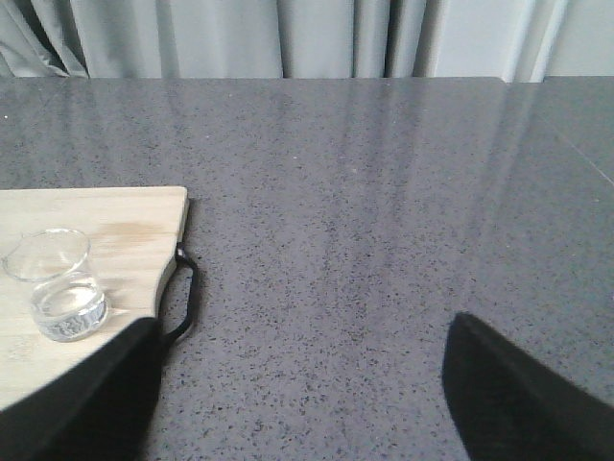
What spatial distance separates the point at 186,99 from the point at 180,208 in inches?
11.38

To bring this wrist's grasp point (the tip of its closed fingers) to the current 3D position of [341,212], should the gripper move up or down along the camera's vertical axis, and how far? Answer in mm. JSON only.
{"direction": "up", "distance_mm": 39}

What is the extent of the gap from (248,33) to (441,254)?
0.461 metres

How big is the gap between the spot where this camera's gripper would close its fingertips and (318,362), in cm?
21.6

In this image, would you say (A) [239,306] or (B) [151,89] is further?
(B) [151,89]

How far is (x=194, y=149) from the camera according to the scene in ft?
1.824

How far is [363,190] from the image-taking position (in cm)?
49.5

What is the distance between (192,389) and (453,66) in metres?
0.633

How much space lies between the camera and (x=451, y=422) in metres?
0.292

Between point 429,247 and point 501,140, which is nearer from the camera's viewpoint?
point 429,247

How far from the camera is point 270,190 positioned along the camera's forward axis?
0.491 metres

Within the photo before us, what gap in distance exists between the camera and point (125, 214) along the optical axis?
424 mm

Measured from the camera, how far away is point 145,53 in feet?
2.349

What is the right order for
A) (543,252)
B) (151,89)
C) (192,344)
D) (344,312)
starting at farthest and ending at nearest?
(151,89), (543,252), (344,312), (192,344)

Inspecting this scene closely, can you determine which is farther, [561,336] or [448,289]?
[448,289]

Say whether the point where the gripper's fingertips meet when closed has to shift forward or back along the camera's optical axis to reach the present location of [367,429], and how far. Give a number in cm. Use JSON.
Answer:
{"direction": "forward", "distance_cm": 16.8}

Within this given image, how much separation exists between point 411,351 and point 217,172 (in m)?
0.291

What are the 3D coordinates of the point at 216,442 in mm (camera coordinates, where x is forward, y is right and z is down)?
(277, -55, 130)

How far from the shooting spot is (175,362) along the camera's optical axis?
0.321m

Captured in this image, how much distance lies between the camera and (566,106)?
0.677m

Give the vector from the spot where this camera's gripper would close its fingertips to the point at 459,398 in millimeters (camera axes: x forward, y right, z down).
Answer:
(-10, 33, 8)

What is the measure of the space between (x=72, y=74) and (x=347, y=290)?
579 mm

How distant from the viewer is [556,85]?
736mm

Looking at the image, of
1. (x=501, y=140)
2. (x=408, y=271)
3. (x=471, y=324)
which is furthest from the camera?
(x=501, y=140)

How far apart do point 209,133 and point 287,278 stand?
0.277 metres

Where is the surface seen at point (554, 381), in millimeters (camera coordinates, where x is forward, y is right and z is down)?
(83, 43, 28)

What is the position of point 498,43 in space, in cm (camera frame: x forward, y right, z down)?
(71.8, 28.4, -26.7)
